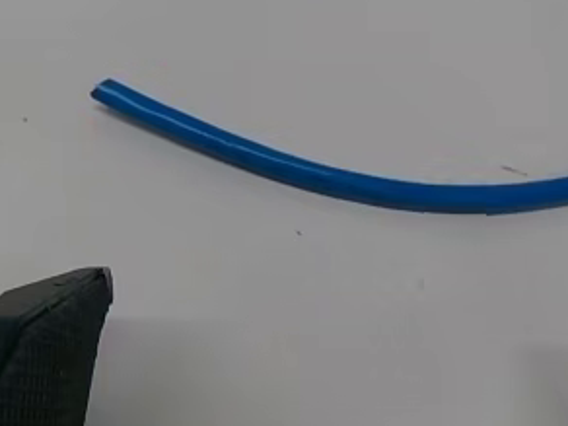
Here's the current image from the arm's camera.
What's the camera's distance to point (300, 139)? Give it in inches. Tell me briefly.
6 inches.
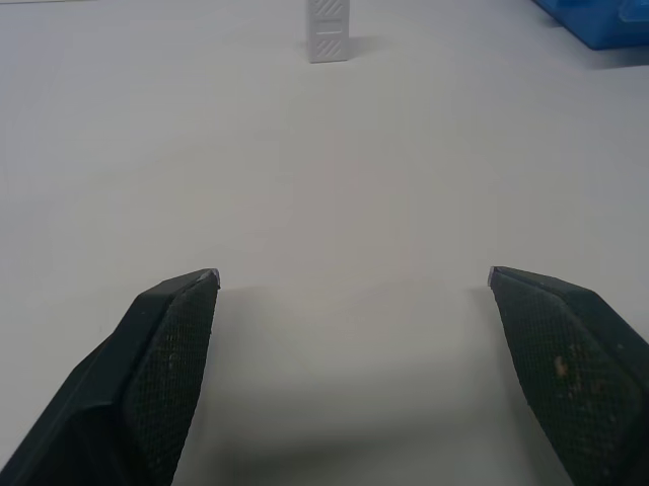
What's the camera's distance to point (376, 318)? Give it in inches. Tell me briefly.
4 inches.
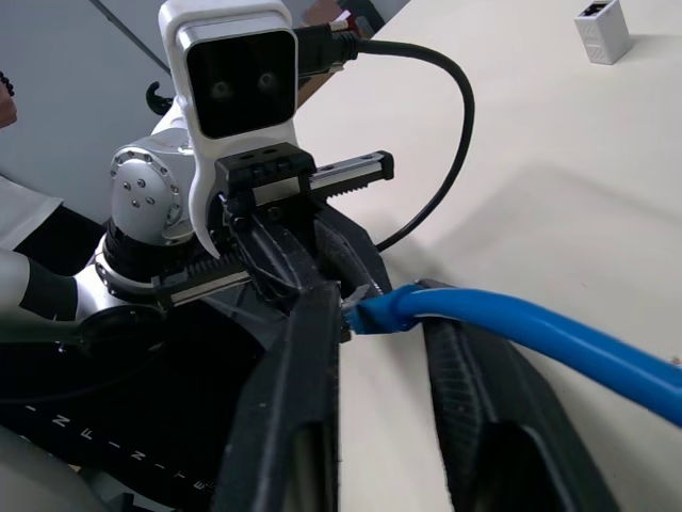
What's the camera's distance to point (168, 236)? Give it in inches. Tell me briefly.
10 inches.
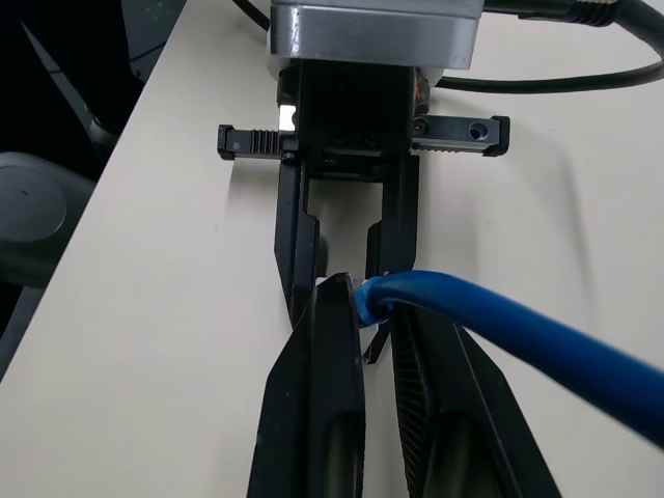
What's the camera's distance to point (323, 292)? Give it in inches. Tell me briefly.
3 inches.
